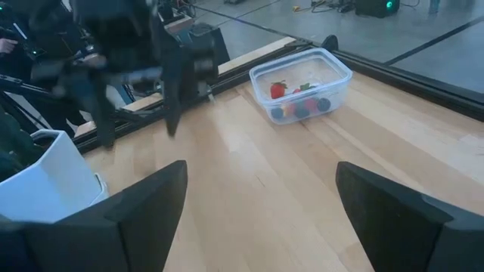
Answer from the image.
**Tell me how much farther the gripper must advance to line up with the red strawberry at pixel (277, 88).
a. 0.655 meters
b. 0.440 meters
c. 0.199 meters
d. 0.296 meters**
b

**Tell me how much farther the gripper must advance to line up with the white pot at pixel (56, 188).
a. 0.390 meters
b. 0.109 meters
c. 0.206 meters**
c

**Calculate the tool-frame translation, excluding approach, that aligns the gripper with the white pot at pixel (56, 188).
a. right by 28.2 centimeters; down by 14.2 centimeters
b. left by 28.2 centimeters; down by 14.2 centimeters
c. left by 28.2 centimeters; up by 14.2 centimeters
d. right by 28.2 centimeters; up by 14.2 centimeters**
b

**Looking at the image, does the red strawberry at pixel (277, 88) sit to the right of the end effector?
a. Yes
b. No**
a

